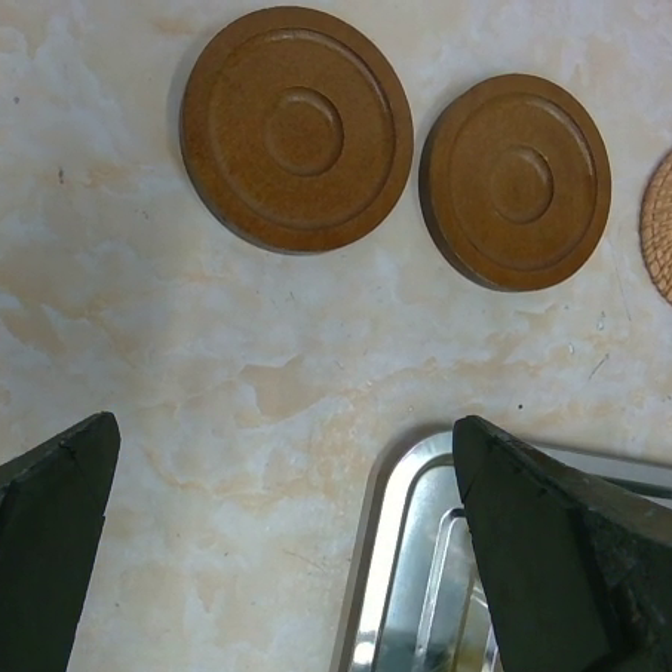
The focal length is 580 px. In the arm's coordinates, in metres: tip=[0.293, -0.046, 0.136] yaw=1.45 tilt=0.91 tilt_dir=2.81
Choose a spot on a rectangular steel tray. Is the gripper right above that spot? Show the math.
Rectangular steel tray: at (417, 651)
Spot straight below the gripper: (220, 402)
Offset right in the image: about 0.103 m
Offset up in the image: about -0.133 m
Image right, in the arm's axes = (cos(yaw), sin(yaw)) = (cos(1.45), sin(1.45)) = (0.121, 0.993)
Image up, in the arm's axes = (-sin(yaw), cos(yaw)) = (-0.993, 0.121)
Move = offset right * image right + offset up * image up = 0.103 * (0.121, 0.993) + (-0.133) * (-0.993, 0.121) = (0.145, 0.086) m
Target = tip + move = (0.293, -0.046) + (0.145, 0.086) = (0.438, 0.040) m
Length of the move = sqrt(0.145^2 + 0.086^2) = 0.169 m
Lined up (within 0.02 m)? 0.169 >= 0.02, so no
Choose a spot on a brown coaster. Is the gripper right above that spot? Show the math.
Brown coaster: at (295, 125)
Spot straight below the gripper: (220, 402)
Offset right in the image: about 0.032 m
Offset up in the image: about 0.127 m
Image right, in the arm's axes = (cos(yaw), sin(yaw)) = (cos(1.45), sin(1.45)) = (0.121, 0.993)
Image up, in the arm's axes = (-sin(yaw), cos(yaw)) = (-0.993, 0.121)
Move = offset right * image right + offset up * image up = 0.032 * (0.121, 0.993) + 0.127 * (-0.993, 0.121) = (-0.122, 0.047) m
Target = tip + move = (0.293, -0.046) + (-0.122, 0.047) = (0.171, 0.001) m
Length of the move = sqrt((-0.122)^2 + 0.047^2) = 0.131 m
Lined up (within 0.02 m)? 0.131 >= 0.02, so no
